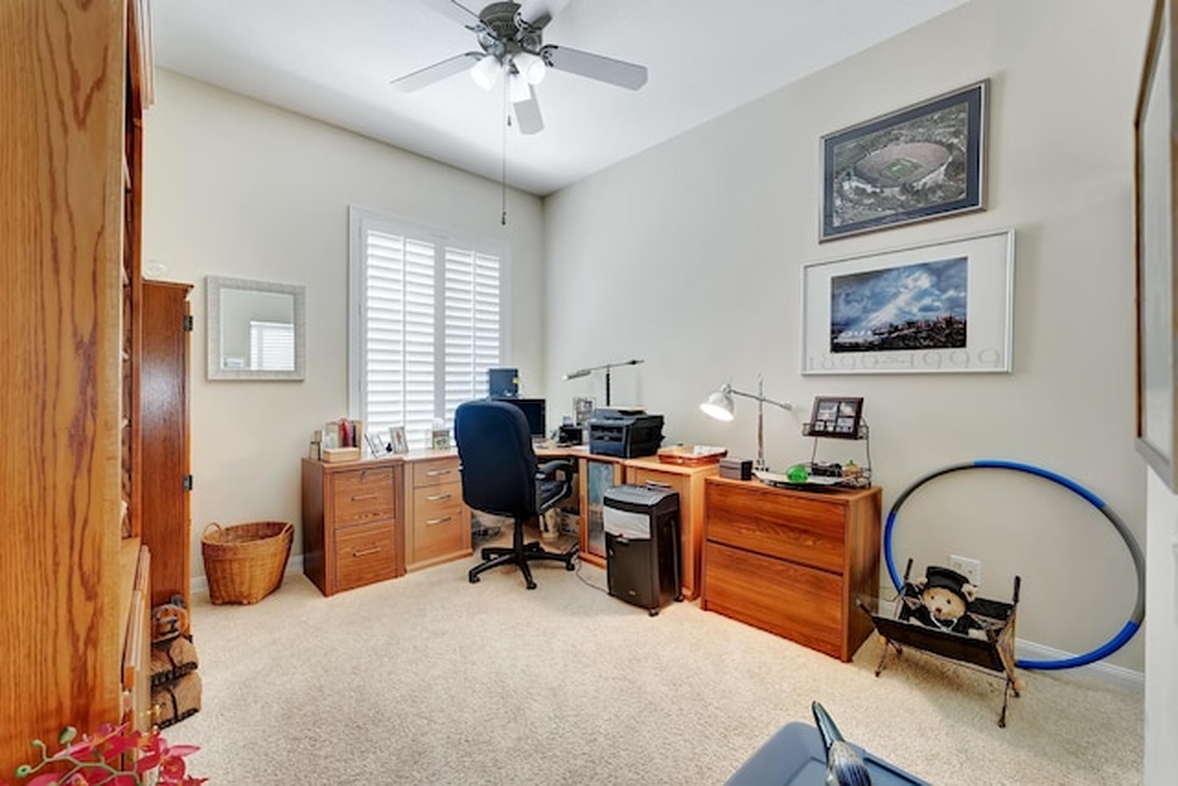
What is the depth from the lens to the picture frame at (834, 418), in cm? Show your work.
Opposite edges: (805, 425), (861, 425)
True size across the line of sight ~ 28.4 cm
Size in pixels = 861 - 805 = 56 px
Focal length ~ 490 px
Depth = focal length * true size / size in pixels = 490 * 28.4 / 56 = 248.5 cm
